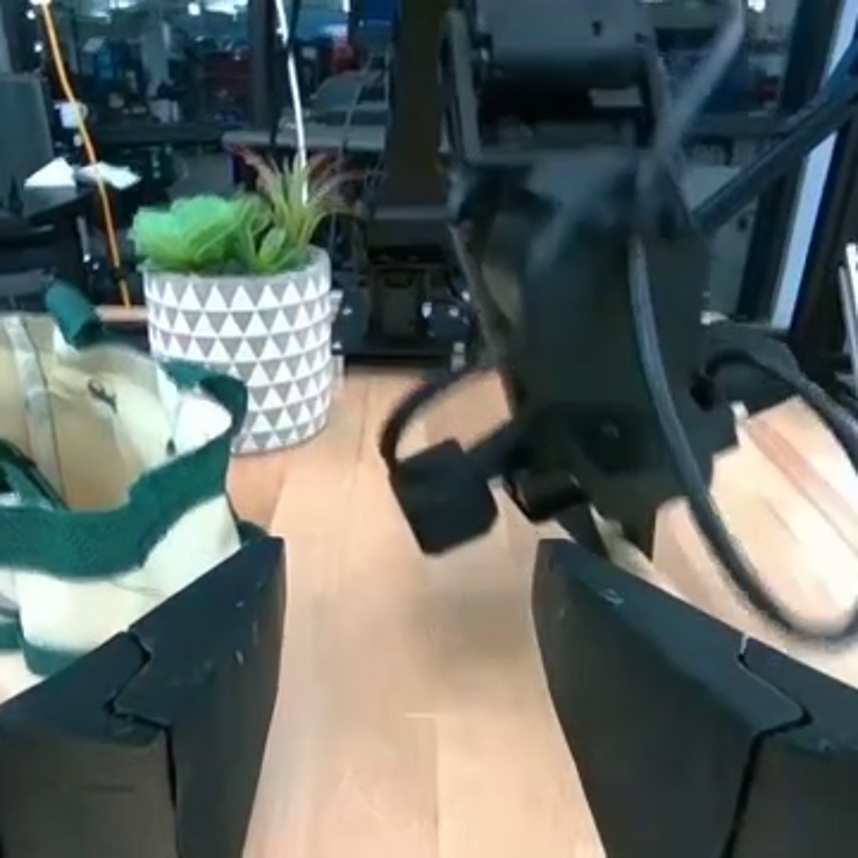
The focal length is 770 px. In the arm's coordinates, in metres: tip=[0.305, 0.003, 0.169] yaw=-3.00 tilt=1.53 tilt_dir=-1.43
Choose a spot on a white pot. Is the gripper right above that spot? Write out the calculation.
White pot: pixel (239, 339)
Going straight down, the gripper lands: below the image
Gap right in the image ≈ -0.076 m
Gap up in the image ≈ 0.406 m
Image right, in the arm's axes = (cos(yaw), sin(yaw)) = (cos(-3.00), sin(-3.00)) = (-0.990, -0.141)
Image up, in the arm's axes = (-sin(yaw), cos(yaw)) = (0.141, -0.990)
Move = gap right × image right + gap up × image up = -0.076 × (-0.990, -0.141) + 0.406 × (0.141, -0.990) = (0.132, -0.391) m
New position = tip + move = (0.305, 0.003) + (0.132, -0.391) = (0.437, -0.388) m
Length of the move = √(0.132² + (-0.391)²) = 0.413 m
Lined up (within 0.02 m)? 0.413 ≥ 0.02, so no
